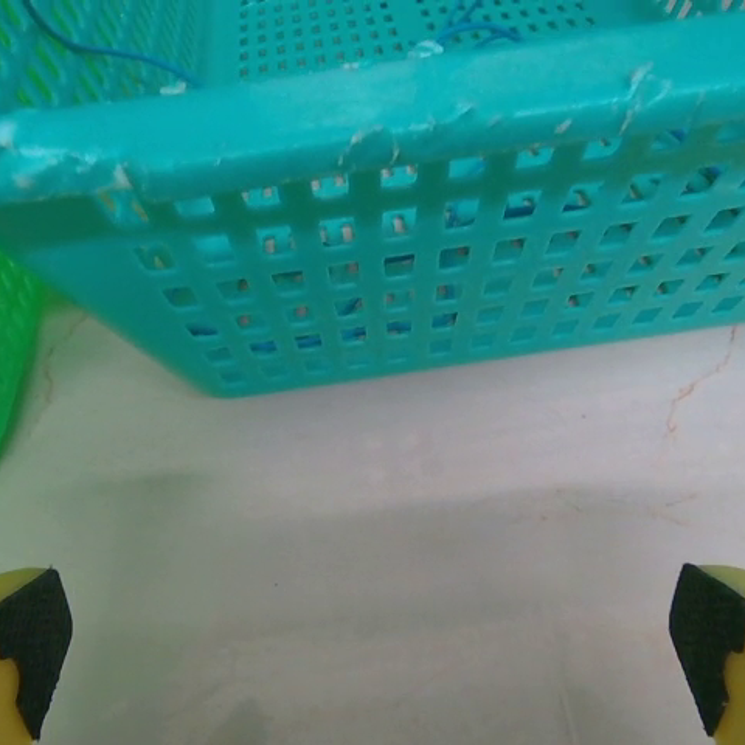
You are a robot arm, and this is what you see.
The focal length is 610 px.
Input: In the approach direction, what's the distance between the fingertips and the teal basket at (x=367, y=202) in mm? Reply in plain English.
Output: Roughly 27mm ahead of the tips.
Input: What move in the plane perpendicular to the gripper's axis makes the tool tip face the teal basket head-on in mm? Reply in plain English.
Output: 1mm to the left and 55mm up in the gripper's own frame.
